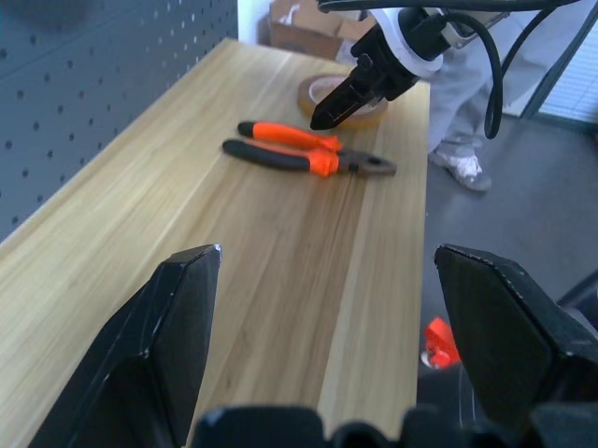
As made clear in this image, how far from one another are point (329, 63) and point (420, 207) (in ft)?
0.926

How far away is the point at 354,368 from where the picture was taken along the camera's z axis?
23.6 cm

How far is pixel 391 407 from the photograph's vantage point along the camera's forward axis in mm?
220

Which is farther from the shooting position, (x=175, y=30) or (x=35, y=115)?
(x=175, y=30)

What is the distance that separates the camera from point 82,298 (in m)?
0.245

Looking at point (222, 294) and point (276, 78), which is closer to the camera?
point (222, 294)

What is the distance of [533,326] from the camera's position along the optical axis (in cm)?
6.5

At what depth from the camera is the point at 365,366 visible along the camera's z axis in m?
0.237

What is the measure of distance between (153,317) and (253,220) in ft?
0.791

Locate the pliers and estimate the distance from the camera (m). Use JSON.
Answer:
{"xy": [308, 153], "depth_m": 0.345}

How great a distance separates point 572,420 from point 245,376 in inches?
7.89

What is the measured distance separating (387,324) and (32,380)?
0.222 m

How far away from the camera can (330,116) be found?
1.208 ft

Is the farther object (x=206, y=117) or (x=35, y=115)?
(x=206, y=117)

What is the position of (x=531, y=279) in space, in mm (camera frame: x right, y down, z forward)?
(47, 11, 74)

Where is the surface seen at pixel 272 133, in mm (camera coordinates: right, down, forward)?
(-26, -92, 364)

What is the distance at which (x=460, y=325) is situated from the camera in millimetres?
91

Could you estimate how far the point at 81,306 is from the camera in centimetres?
24.1
